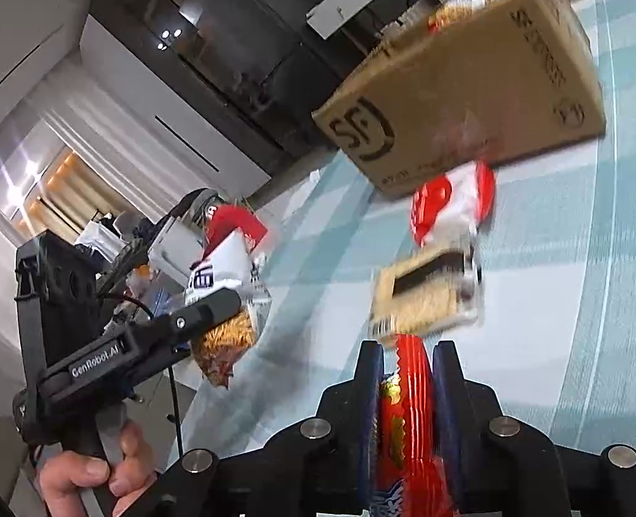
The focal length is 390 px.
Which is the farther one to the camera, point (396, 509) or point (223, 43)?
point (223, 43)

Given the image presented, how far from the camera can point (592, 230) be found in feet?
0.534

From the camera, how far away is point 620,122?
0.603ft

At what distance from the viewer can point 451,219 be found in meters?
0.239

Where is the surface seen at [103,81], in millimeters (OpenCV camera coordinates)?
(-2413, -1818, 3404)

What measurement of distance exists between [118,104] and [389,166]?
4228 mm

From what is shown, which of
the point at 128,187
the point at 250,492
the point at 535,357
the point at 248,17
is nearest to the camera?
the point at 250,492

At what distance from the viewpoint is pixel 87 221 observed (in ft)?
14.973

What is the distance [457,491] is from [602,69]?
0.334m

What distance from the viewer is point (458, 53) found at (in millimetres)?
199

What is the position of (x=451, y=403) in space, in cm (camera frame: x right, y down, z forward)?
(3.0, 3.5, 8.4)

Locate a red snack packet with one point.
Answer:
[410,467]

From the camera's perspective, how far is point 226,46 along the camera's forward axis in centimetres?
248.8

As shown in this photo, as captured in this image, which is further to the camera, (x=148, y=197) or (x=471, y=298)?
(x=148, y=197)

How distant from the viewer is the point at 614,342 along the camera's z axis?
0.122 m

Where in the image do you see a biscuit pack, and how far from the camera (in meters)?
(424, 297), 0.223 meters

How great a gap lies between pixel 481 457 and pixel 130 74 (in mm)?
4080

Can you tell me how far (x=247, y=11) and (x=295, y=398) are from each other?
253.8 centimetres

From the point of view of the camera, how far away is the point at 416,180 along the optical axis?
1.032 feet
